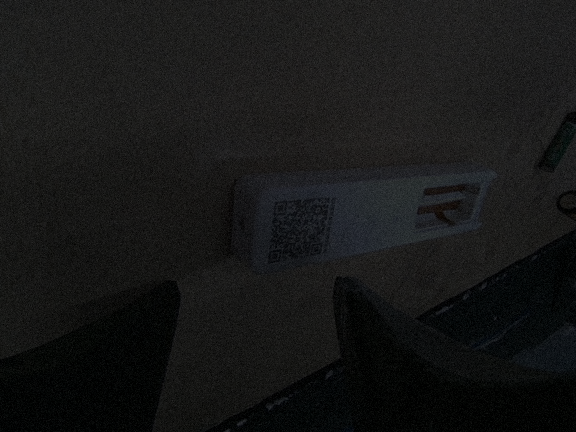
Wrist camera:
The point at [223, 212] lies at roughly fifteen centimetres from the camera.
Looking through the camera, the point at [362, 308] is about twelve centimetres away.
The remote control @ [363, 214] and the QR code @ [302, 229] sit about three centimetres from each other.
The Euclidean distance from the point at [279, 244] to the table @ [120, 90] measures eight centimetres.
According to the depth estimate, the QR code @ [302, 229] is fifteen centimetres from the camera.
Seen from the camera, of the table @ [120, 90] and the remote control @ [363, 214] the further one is the remote control.
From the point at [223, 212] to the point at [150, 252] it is three centimetres.
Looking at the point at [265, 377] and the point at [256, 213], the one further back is the point at [265, 377].
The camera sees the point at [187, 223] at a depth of fifteen centimetres.
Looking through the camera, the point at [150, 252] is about fourteen centimetres away.
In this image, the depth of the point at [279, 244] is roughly fifteen centimetres.
